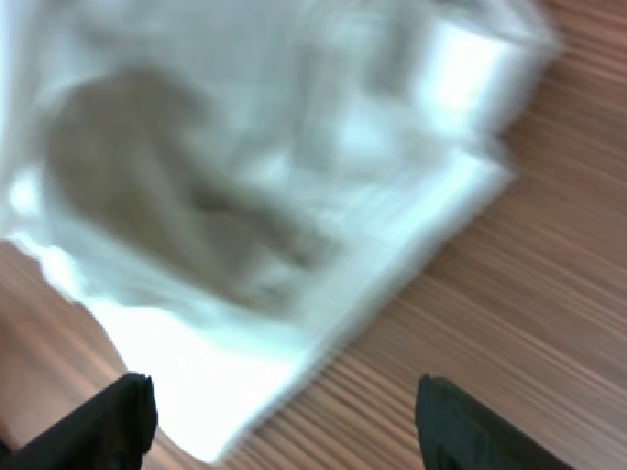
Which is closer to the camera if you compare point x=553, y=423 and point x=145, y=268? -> point x=553, y=423
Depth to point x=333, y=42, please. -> about 17.3 cm
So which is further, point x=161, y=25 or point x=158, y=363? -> point x=158, y=363
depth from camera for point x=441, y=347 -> about 17.6 cm
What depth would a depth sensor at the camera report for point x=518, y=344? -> about 16.4 cm
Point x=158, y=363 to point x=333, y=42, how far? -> about 17.6 cm
